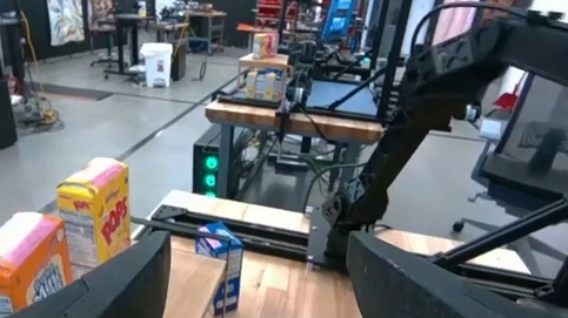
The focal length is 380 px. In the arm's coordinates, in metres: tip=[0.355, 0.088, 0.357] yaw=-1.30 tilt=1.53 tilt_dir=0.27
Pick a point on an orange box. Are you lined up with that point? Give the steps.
Orange box: pixel (13, 270)
Where the gripper would land if lowered vertically: below the image
Offset right in the image: about -0.146 m
Offset up in the image: about 0.110 m
Image right, in the arm's axes = (cos(yaw), sin(yaw)) = (cos(-1.30), sin(-1.30)) = (0.267, -0.964)
Image up, in the arm's axes = (-sin(yaw), cos(yaw)) = (0.964, 0.267)
Move = offset right * image right + offset up * image up = -0.146 * (0.267, -0.964) + 0.110 * (0.964, 0.267) = (0.067, 0.170) m
Goal = tip + move = (0.355, 0.088) + (0.067, 0.170) = (0.422, 0.258) m
Length of the move = sqrt(0.067^2 + 0.170^2) = 0.183 m
Lined up (within 0.02 m)? 0.183 >= 0.02, so no
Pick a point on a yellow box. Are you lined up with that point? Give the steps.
Yellow box: pixel (92, 193)
Where the gripper would land if lowered vertically: below the image
Offset right in the image: about -0.133 m
Offset up in the image: about 0.225 m
Image right, in the arm's axes = (cos(yaw), sin(yaw)) = (cos(-1.30), sin(-1.30)) = (0.267, -0.964)
Image up, in the arm's axes = (-sin(yaw), cos(yaw)) = (0.964, 0.267)
Move = offset right * image right + offset up * image up = -0.133 * (0.267, -0.964) + 0.225 * (0.964, 0.267) = (0.181, 0.188) m
Goal = tip + move = (0.355, 0.088) + (0.181, 0.188) = (0.536, 0.276) m
Length of the move = sqrt(0.181^2 + 0.188^2) = 0.261 m
Lined up (within 0.02 m)? 0.261 >= 0.02, so no
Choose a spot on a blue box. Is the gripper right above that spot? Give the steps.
Blue box: pixel (218, 247)
Where the gripper would land if lowered vertically: below the image
Offset right in the image: about -0.018 m
Offset up in the image: about 0.365 m
Image right, in the arm's axes = (cos(yaw), sin(yaw)) = (cos(-1.30), sin(-1.30)) = (0.267, -0.964)
Image up, in the arm's axes = (-sin(yaw), cos(yaw)) = (0.964, 0.267)
Move = offset right * image right + offset up * image up = -0.018 * (0.267, -0.964) + 0.365 * (0.964, 0.267) = (0.347, 0.115) m
Goal = tip + move = (0.355, 0.088) + (0.347, 0.115) = (0.702, 0.203) m
Length of the move = sqrt(0.347^2 + 0.115^2) = 0.366 m
Lined up (within 0.02 m)? 0.366 >= 0.02, so no
